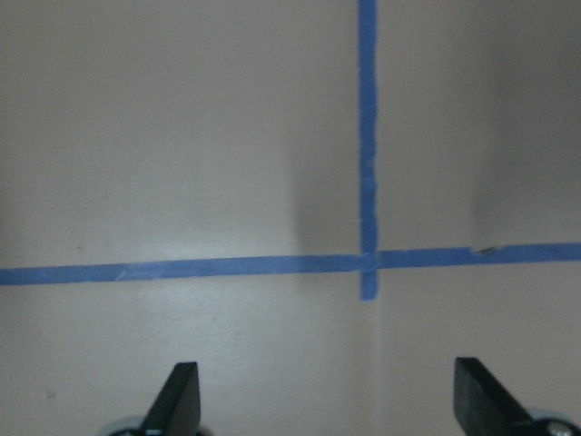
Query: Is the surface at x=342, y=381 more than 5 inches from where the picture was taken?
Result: yes
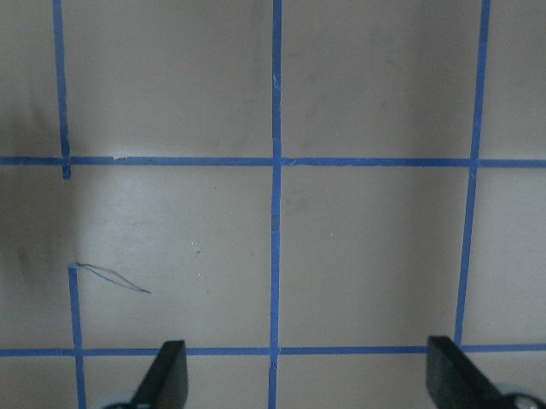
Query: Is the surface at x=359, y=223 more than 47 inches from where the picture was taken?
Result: no
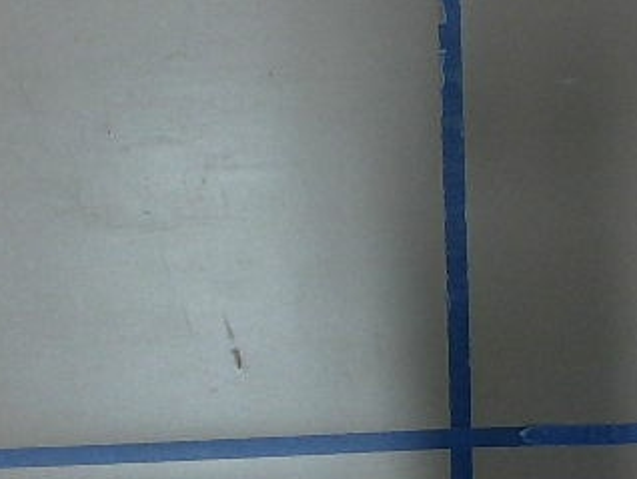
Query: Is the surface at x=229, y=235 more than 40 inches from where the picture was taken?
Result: no
